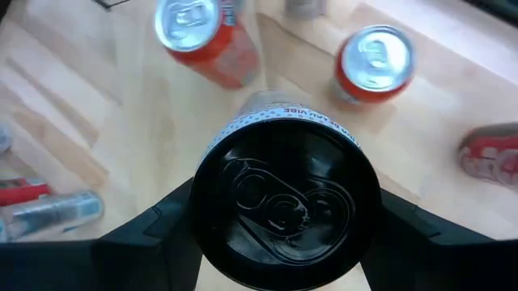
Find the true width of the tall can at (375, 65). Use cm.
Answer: 6.0
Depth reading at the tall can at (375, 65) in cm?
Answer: 21.0
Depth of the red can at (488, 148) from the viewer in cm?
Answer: 24.1
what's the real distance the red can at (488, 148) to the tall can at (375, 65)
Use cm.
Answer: 14.1
